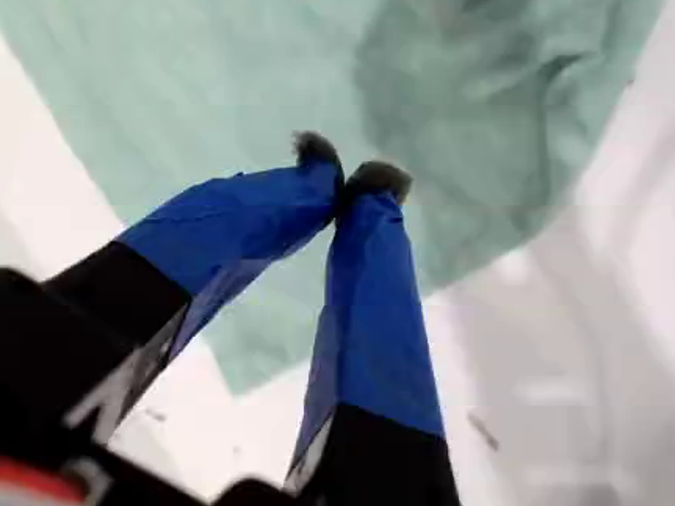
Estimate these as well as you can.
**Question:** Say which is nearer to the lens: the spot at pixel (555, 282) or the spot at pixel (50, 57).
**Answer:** the spot at pixel (555, 282)

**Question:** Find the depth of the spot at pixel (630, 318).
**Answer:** 28.3 cm

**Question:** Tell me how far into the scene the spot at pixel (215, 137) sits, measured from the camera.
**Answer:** 34.4 cm

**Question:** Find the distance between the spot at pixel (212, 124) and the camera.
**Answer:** 34.3 cm

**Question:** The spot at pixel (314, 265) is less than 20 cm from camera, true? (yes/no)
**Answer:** no

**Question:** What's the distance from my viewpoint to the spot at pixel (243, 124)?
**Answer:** 33.4 cm

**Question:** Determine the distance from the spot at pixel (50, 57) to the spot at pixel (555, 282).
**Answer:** 26.4 cm

